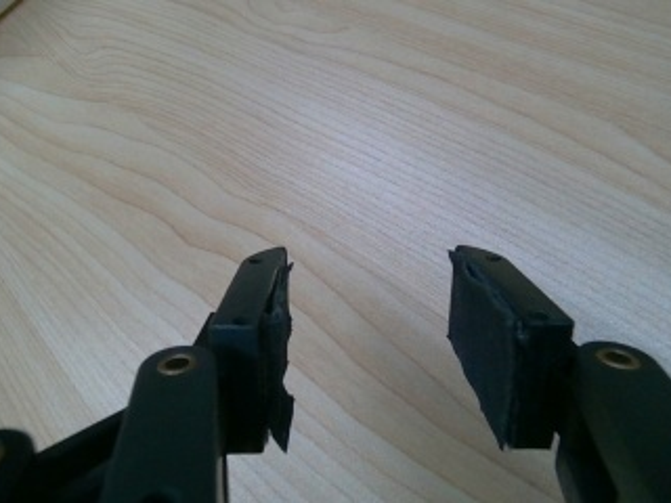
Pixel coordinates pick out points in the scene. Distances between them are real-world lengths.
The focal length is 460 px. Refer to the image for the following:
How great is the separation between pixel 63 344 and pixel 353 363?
0.396 feet

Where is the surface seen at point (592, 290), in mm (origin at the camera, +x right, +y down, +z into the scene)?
(81, 12, 144)

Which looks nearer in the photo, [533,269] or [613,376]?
[613,376]

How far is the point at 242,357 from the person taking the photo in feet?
0.233

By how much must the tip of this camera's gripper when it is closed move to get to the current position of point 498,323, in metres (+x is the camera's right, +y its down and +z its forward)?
(0.019, 0.006, -0.035)

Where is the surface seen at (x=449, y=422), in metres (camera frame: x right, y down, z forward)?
(0.034, 0.052, 0.138)

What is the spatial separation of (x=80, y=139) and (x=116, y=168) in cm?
3.7

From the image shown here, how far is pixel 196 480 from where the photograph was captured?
4.7cm

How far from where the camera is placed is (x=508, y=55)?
19.1 cm

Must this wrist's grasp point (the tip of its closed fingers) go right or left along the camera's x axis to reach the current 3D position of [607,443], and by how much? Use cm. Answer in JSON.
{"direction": "right", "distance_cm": 2.5}

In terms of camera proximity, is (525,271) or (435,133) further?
(435,133)

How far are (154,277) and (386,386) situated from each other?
4.14 inches

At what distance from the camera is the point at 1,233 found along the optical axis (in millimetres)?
222

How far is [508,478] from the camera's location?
0.419 ft

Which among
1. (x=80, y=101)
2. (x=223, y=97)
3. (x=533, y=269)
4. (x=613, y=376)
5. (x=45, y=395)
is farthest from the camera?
(x=80, y=101)

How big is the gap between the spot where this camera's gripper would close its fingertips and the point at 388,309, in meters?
0.048

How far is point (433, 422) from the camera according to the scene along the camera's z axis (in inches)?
5.45

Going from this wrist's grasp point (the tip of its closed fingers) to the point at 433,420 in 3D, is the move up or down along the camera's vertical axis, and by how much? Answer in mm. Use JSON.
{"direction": "down", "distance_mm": 45}

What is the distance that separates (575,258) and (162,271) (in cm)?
15.5

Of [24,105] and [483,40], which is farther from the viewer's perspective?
[24,105]

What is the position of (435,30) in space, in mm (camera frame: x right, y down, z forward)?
(45, -101, 207)

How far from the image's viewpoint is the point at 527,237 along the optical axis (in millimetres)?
156

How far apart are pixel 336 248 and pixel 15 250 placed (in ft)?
0.519

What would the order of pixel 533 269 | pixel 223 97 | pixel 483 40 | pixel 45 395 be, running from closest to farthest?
1. pixel 533 269
2. pixel 45 395
3. pixel 483 40
4. pixel 223 97

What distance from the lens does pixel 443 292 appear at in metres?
0.155

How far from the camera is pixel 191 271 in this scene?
7.23 inches

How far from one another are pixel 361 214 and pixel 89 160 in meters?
0.148
